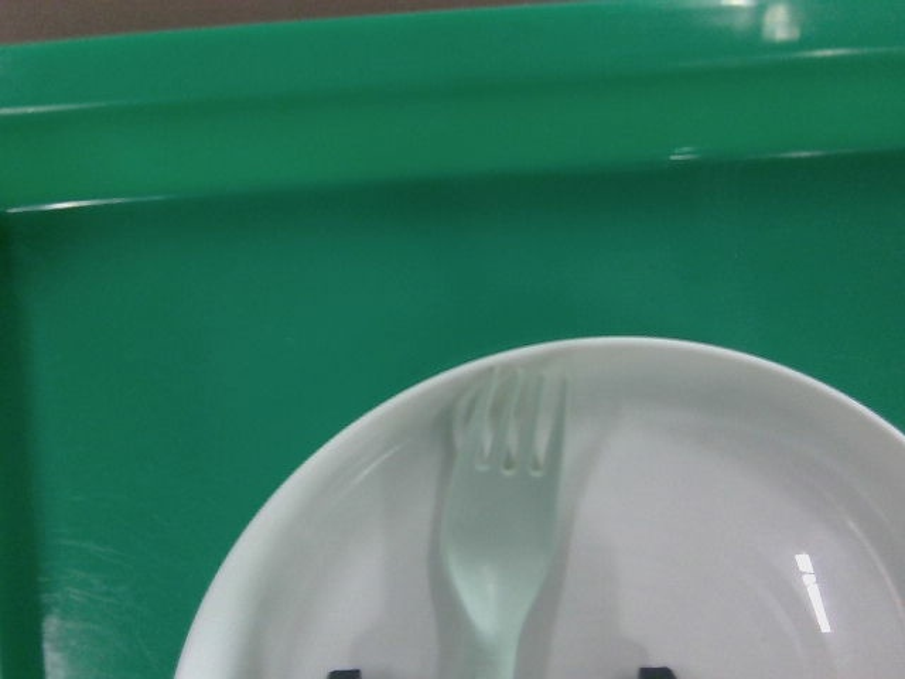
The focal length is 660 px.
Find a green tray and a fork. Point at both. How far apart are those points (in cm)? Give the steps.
Green tray: at (269, 225), depth ≈ 15.6 cm
Fork: at (498, 524), depth ≈ 15.2 cm
Offset in the image plane ≈ 8.8 cm
Depth offset = 15.6 − 15.2 = 0.4 cm
Total distance = √(offset in the image plane² + depth offset²) = √(8.8² + 0.4²) = 8.8 cm
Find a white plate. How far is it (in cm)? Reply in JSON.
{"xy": [733, 491], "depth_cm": 15.4}
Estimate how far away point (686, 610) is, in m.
0.15
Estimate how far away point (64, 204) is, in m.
0.15
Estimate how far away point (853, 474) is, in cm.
15.1
